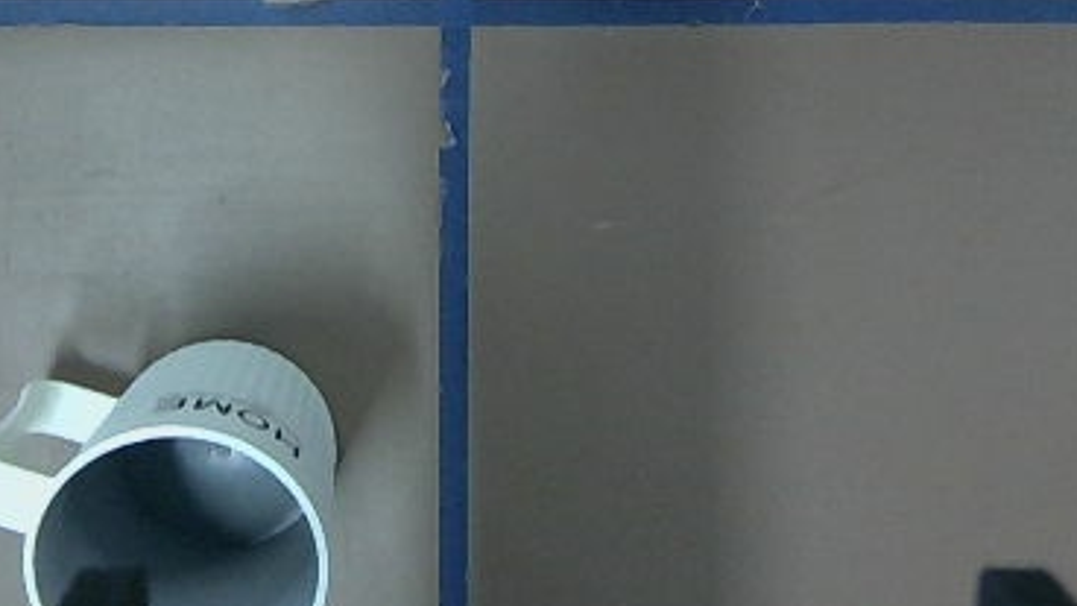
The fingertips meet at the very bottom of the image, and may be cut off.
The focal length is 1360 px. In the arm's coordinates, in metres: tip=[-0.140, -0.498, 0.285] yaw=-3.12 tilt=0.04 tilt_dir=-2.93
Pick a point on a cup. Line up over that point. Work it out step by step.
Cup: pixel (194, 478)
Spot straight below the gripper: (458, 192)
Offset right in the image: about -0.093 m
Offset up in the image: about -0.097 m
Image right, in the arm's axes = (cos(yaw), sin(yaw)) = (cos(-3.12), sin(-3.12)) = (-1.000, -0.022)
Image up, in the arm's axes = (-sin(yaw), cos(yaw)) = (0.022, -1.000)
Move = offset right * image right + offset up * image up = -0.093 * (-1.000, -0.022) + (-0.097) * (0.022, -1.000) = (0.091, 0.099) m
New position = tip + move = (-0.140, -0.498) + (0.091, 0.099) = (-0.049, -0.399) m
Length of the move = sqrt(0.091^2 + 0.099^2) = 0.134 m
Already lined up (within 0.02 m)? 0.134 >= 0.02, so no
